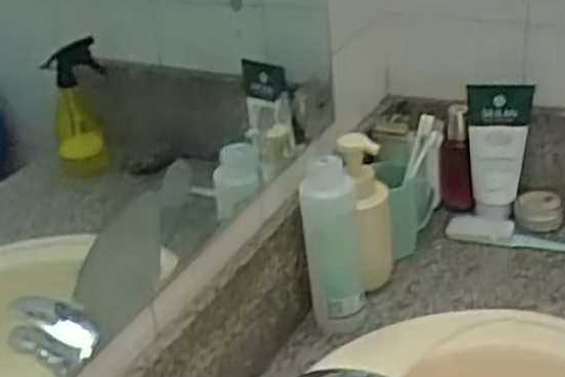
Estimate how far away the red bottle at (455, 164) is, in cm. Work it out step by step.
Opposite edges: (449, 106), (458, 213)
Actual size: about 14.6 cm
Size in pixels = sqrt((458 - 449)^2 + (213 - 106)^2) = 107 px
Focal length: about 810 px
Distance = focal length * actual size / size in pixels = 810 * 14.6 / 107 = 110.5 cm
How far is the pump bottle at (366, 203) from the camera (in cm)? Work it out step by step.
Opposite edges: (352, 131), (384, 286)
Actual size: about 18.5 cm
Size in pixels = sqrt((384 - 352)^2 + (286 - 131)^2) = 158 px
Distance = focal length * actual size / size in pixels = 810 * 18.5 / 158 = 94.8 cm
